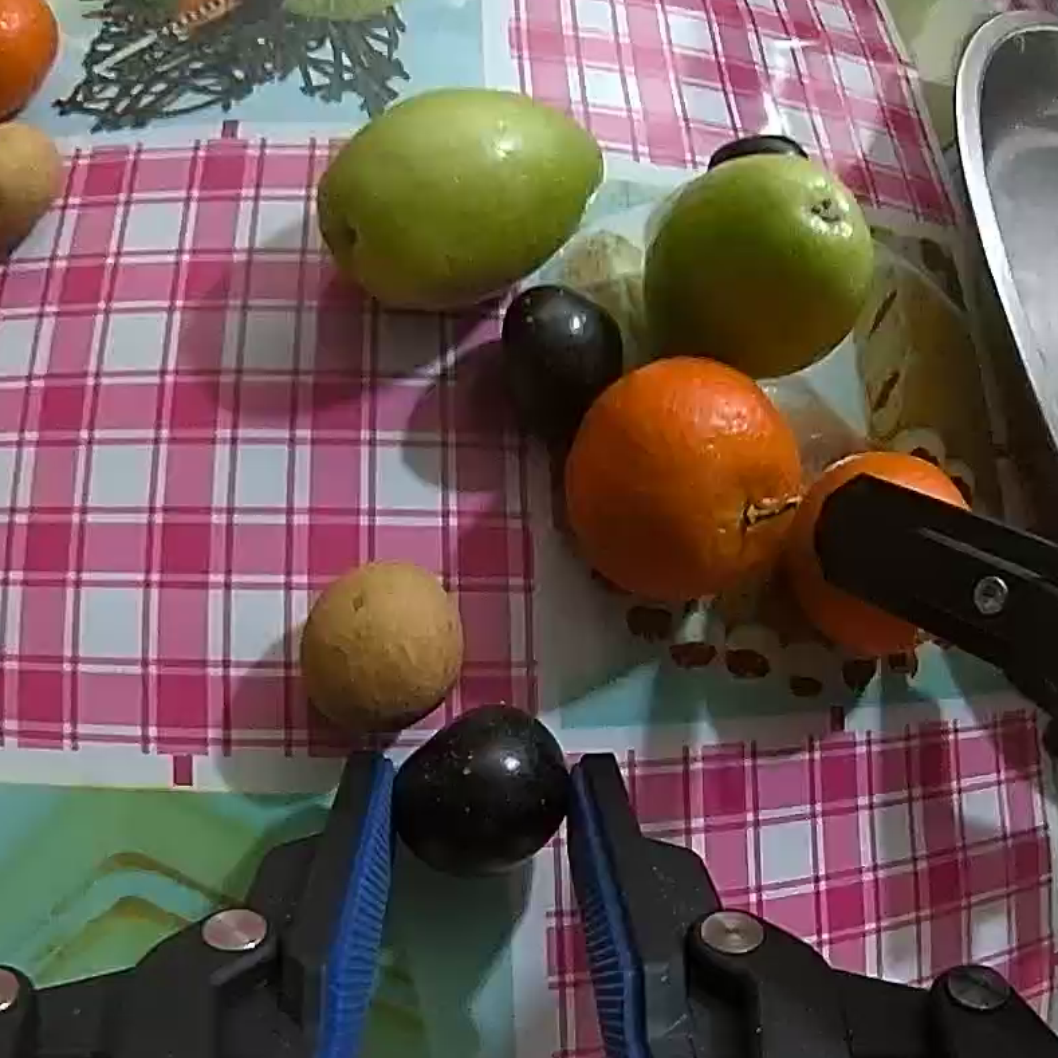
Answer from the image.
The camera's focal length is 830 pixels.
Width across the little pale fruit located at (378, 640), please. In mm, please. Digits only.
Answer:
24
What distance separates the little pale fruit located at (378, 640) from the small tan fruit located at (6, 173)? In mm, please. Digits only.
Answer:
113
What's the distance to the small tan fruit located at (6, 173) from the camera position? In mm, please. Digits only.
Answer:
125
